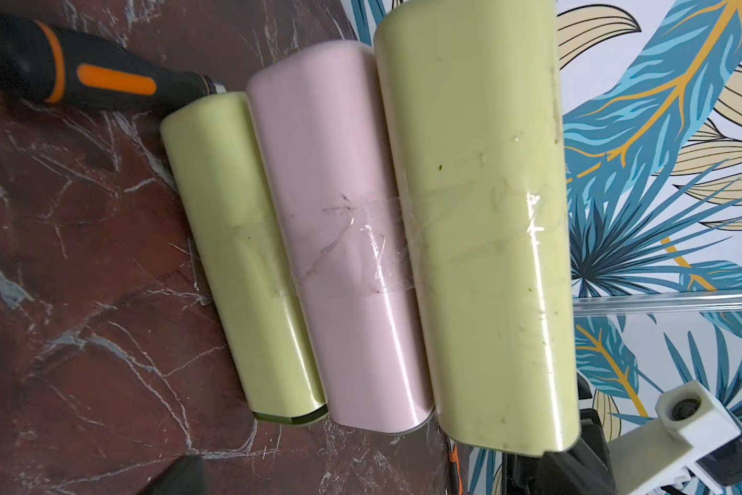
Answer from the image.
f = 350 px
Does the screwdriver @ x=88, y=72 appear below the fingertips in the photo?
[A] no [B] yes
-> A
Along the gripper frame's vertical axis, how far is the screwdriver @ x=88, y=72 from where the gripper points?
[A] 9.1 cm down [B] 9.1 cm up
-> B
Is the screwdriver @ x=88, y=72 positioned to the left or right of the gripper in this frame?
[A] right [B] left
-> B
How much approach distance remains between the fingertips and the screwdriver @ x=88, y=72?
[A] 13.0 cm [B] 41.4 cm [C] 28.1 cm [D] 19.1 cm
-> A
